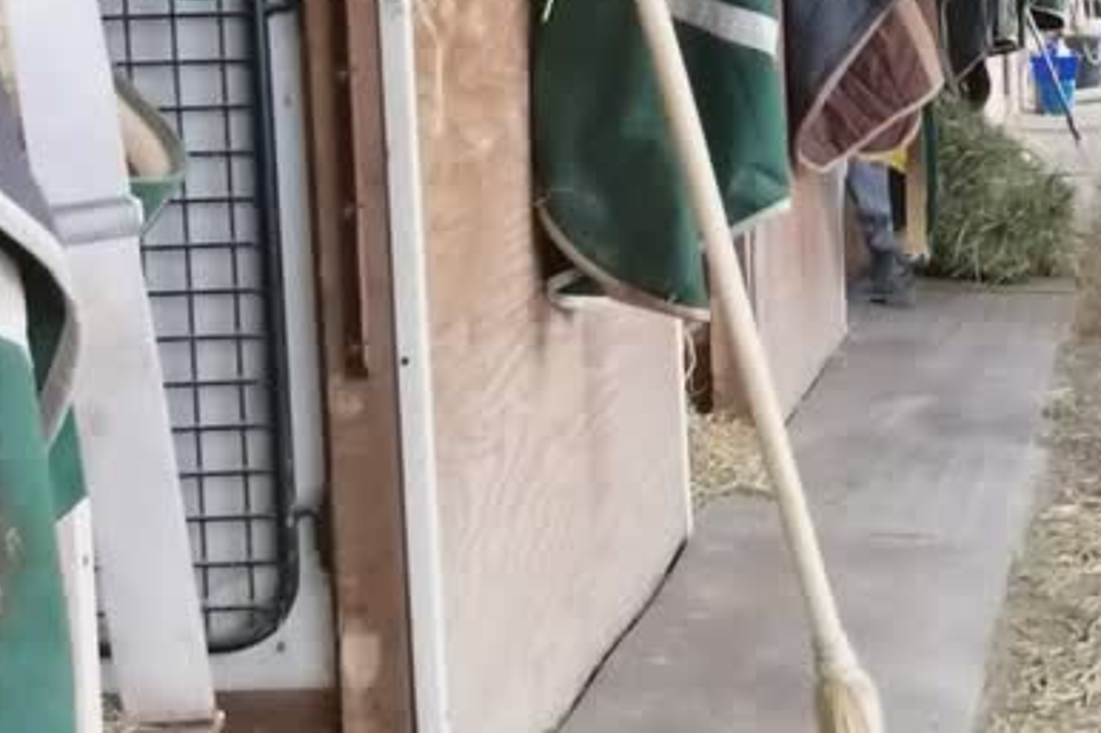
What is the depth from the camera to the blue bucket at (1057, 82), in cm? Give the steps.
Opposite edges: (1057, 41), (1057, 114)
True span across the line of sight ≈ 35.6 cm
Span in the image = 114 − 41 = 73 px
Focal length ≈ 2270 px
Depth = focal length × true span / span in the image = 2270 × 35.6 / 73 = 1107.0 cm
